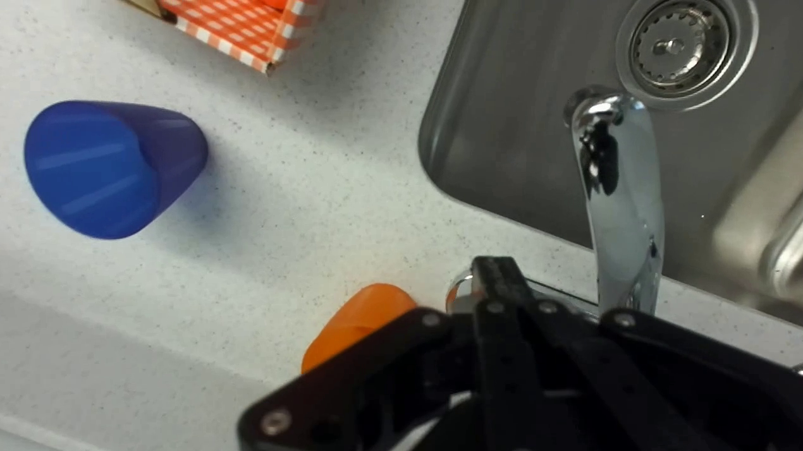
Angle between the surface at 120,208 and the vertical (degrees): 31
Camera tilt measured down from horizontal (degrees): 69
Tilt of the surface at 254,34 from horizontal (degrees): 75
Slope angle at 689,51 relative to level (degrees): 3
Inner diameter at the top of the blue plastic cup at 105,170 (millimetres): 71
